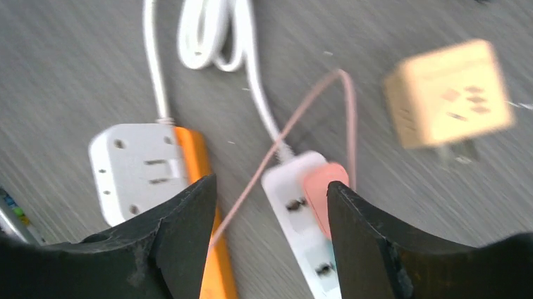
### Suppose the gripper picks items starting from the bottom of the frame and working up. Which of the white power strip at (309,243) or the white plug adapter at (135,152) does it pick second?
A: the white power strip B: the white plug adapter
B

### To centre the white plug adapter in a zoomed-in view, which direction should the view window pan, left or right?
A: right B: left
B

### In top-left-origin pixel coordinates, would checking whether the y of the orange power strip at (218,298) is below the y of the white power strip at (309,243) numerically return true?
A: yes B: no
B

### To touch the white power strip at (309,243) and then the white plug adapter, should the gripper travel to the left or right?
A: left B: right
A

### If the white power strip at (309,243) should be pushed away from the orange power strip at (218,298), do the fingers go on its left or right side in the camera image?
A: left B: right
A

